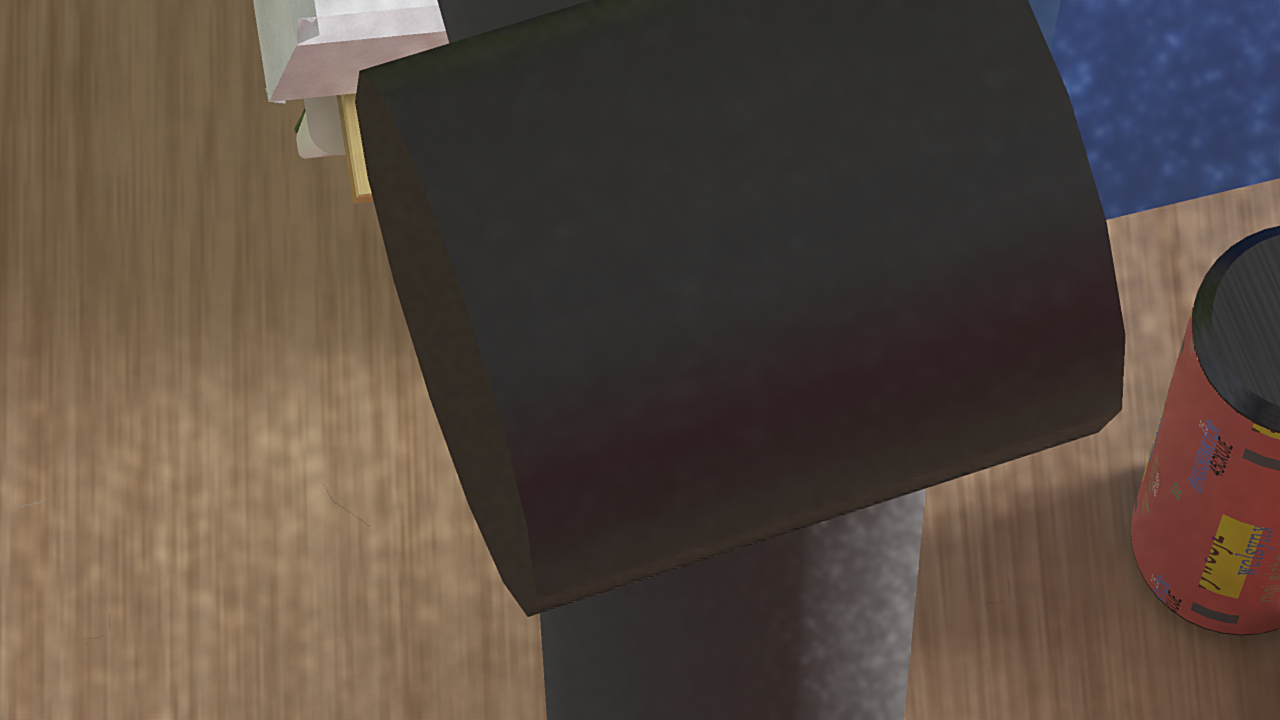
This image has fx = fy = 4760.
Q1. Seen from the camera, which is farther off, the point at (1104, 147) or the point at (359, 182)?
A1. point at (1104, 147)

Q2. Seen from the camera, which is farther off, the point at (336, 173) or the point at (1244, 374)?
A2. point at (336, 173)

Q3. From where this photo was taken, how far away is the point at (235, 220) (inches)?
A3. 48.3

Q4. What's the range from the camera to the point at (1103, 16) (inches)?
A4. 44.2

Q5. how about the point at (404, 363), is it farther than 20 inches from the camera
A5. yes

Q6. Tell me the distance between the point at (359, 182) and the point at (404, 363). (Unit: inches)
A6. 7.4

